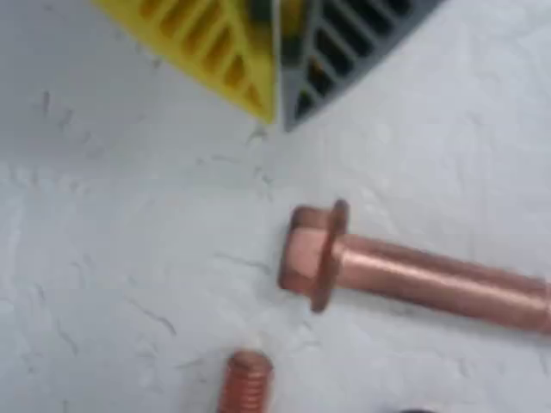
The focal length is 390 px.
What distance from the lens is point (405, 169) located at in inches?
6.28

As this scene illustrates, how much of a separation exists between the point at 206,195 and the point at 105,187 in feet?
0.137

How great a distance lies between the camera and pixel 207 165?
16.5 centimetres

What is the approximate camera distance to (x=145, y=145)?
165mm

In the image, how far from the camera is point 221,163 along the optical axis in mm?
165

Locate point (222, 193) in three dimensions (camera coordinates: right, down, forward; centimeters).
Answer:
(-1.8, -0.4, 16.4)

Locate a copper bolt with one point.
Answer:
(405, 271)

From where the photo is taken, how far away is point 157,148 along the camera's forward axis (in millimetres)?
166

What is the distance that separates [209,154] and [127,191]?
0.037 m

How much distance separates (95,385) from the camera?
5.73 inches

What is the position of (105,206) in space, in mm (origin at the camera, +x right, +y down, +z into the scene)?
(-67, 2, 163)

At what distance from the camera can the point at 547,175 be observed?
0.515 ft

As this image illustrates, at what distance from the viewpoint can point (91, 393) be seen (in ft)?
0.475
